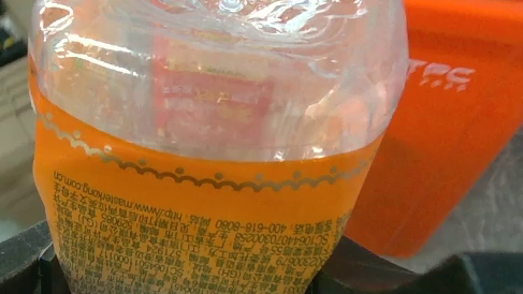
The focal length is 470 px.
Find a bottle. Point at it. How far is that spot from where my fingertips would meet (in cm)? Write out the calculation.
Where the fingertips would meet: at (189, 190), depth ≈ 14.9 cm
Bottle: at (219, 43), depth ≈ 7.2 cm
Ahead = object depth − fingertip depth = 7.2 − 14.9 = -7.7 cm
Right of the fingertips ≈ 0.8 cm
Down from the fingertips ≈ -3.2 cm
Total distance = √(ahead² + right² + down²) = √((-7.7)² + 0.8² + (-3.2)²) = 8.4 cm
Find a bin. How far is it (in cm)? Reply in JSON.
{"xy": [494, 45], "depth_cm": 29.2}
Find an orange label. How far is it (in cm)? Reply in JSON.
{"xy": [197, 238], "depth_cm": 7.5}
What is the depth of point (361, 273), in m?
0.074
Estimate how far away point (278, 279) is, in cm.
8.2
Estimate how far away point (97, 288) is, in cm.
8.9
